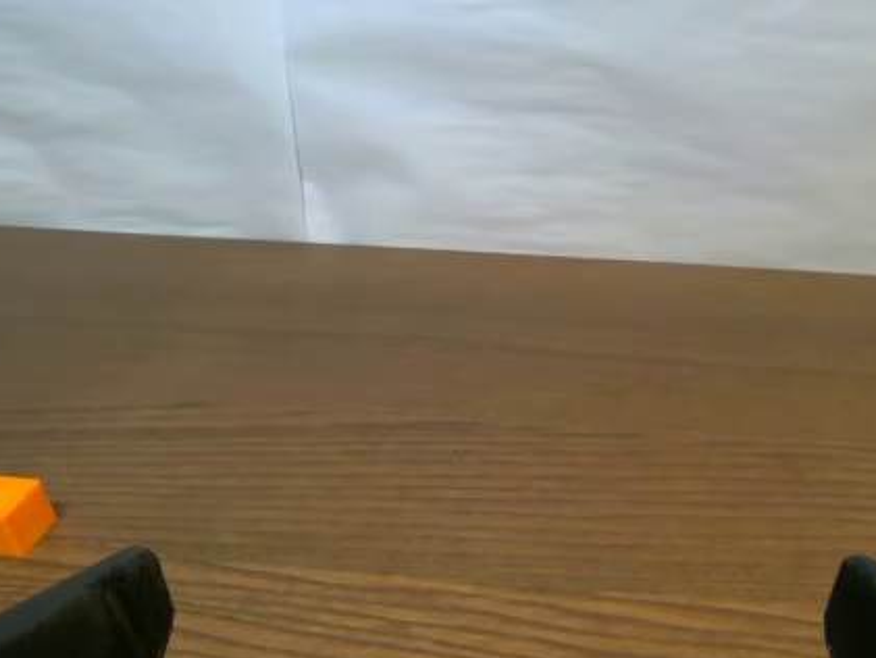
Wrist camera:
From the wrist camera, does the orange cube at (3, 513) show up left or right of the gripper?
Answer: Relative to the gripper, the orange cube at (3, 513) is on the left.
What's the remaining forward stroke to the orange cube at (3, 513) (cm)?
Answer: Projected onto the approach axis, the distance from the fingertips to the orange cube at (3, 513) comes to 16.7 cm.
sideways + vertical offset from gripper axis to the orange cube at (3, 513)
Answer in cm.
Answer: The sideways and vertical offset from the gripper's axis to the orange cube at (3, 513) is 23.0 cm left and 12.6 cm down.
